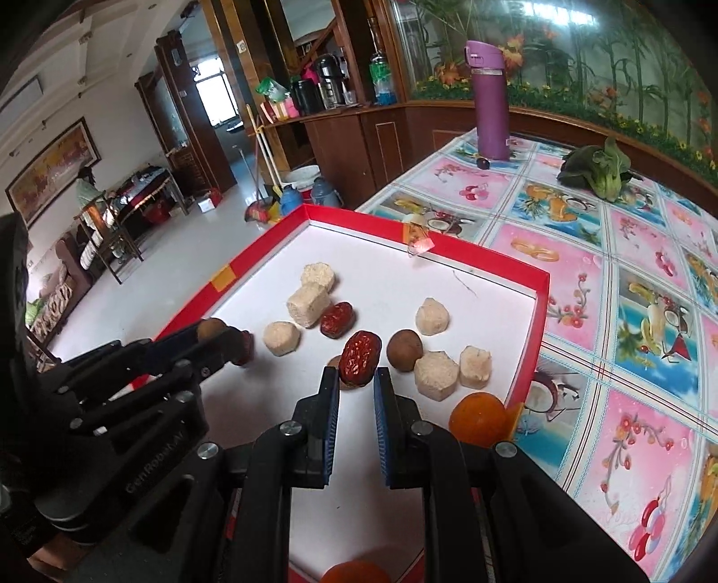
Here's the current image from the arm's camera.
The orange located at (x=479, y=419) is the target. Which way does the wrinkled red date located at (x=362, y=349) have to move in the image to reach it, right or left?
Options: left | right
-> right
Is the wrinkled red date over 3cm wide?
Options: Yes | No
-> No
